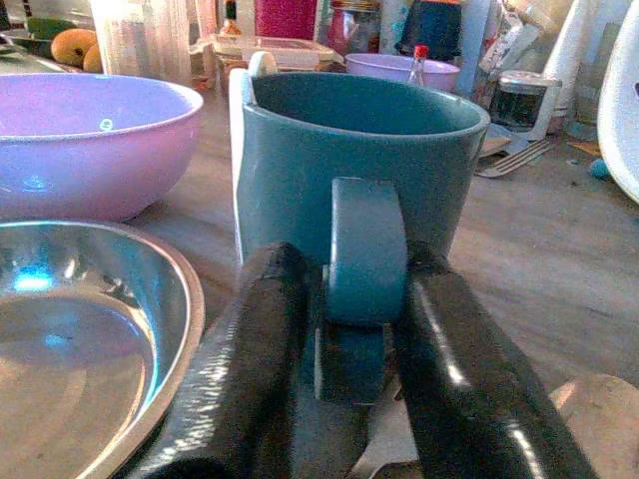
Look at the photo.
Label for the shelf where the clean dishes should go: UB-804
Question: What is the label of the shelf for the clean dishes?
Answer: UB-804

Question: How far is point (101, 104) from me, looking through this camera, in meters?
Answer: About 0.259 metres

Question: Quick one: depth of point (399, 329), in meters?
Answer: About 0.077 metres

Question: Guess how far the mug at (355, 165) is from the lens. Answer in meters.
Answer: About 0.095 metres

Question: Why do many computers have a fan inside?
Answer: The fan moves air over the parts to keep them from overheating.

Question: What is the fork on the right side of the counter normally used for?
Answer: It is used for picking up and eating food.

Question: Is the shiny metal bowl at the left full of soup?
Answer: No, it looks empty.

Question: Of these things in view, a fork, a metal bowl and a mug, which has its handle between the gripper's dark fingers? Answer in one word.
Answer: Mug

